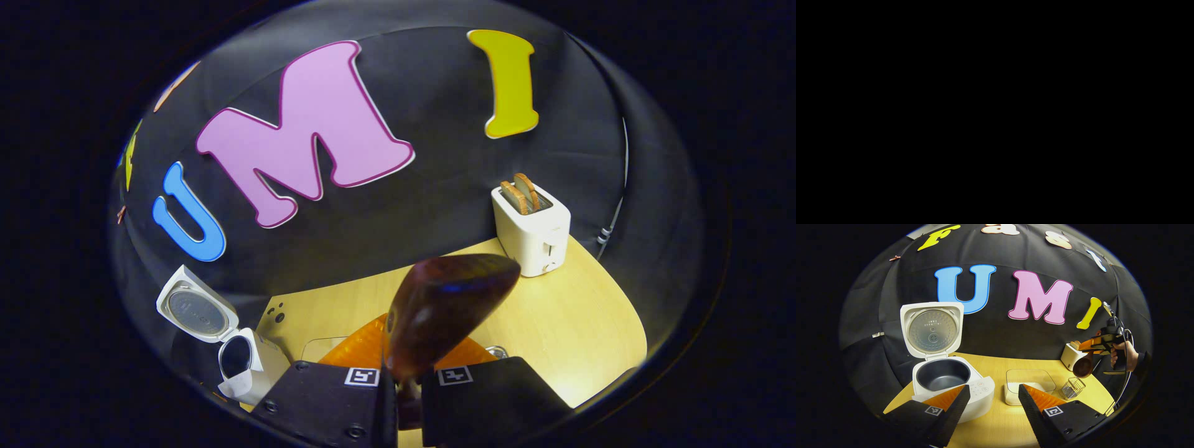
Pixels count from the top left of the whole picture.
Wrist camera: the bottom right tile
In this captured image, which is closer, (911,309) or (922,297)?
(911,309)

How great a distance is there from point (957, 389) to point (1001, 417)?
32.2 centimetres

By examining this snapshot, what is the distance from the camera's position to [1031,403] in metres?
0.081

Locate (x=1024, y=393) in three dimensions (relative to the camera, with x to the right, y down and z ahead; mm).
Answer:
(37, 81, 110)

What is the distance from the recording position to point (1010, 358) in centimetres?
74.2

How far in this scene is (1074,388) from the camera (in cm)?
31.9

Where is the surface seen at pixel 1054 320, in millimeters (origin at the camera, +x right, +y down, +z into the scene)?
(350, -107, 545)

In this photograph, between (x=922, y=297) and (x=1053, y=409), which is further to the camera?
(x=922, y=297)

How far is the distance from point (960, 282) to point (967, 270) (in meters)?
0.083

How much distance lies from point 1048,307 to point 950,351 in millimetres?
559

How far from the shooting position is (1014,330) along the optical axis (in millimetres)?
602

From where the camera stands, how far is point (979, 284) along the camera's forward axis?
462mm

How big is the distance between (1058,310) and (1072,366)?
1.457ft

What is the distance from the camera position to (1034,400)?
0.286 ft

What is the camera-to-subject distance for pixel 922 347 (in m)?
0.344

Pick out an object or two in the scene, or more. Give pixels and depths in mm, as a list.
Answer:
- open rice cooker (942,376): 400 mm
- rice container (1031,382): 464 mm

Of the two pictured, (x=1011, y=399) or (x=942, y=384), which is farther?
(x=942, y=384)

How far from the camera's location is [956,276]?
43.6cm
